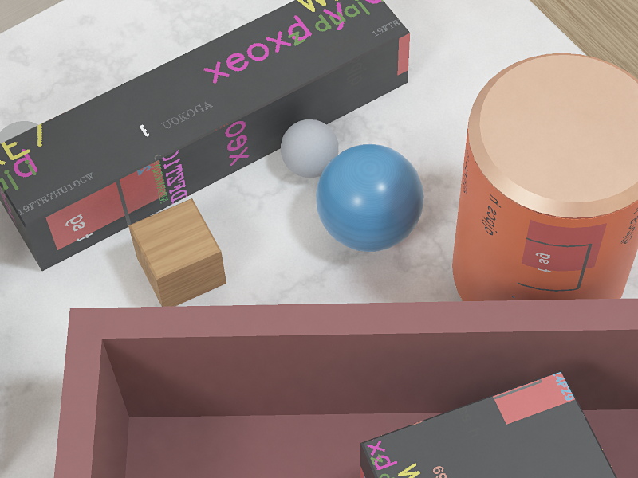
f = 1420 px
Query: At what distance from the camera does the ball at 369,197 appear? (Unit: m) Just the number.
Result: 0.585
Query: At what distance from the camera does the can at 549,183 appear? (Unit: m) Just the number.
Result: 0.507
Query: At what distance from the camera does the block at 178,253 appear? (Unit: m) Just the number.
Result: 0.589
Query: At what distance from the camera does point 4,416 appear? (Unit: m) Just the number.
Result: 0.585
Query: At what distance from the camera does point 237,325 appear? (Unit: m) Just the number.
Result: 0.520
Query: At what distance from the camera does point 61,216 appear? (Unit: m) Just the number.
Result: 0.596
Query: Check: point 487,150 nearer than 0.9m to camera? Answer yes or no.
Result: yes
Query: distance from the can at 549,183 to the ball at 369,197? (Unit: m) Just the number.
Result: 0.100
